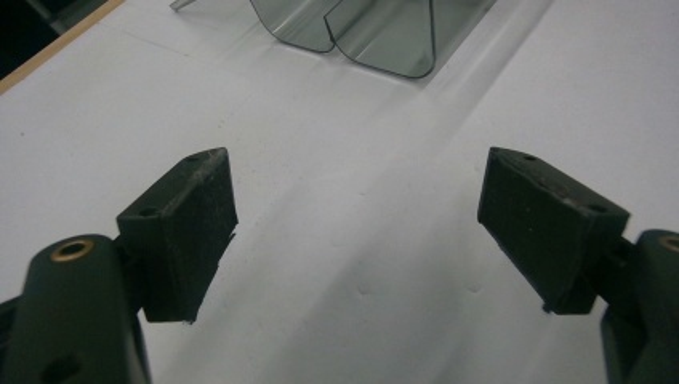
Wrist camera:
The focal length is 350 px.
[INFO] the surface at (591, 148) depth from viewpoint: 0.125 m
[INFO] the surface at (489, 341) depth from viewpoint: 0.102 m
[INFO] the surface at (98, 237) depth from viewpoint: 0.073 m
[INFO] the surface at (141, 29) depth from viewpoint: 0.285 m
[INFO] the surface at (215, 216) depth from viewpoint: 0.096 m
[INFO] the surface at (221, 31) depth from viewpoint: 0.246 m
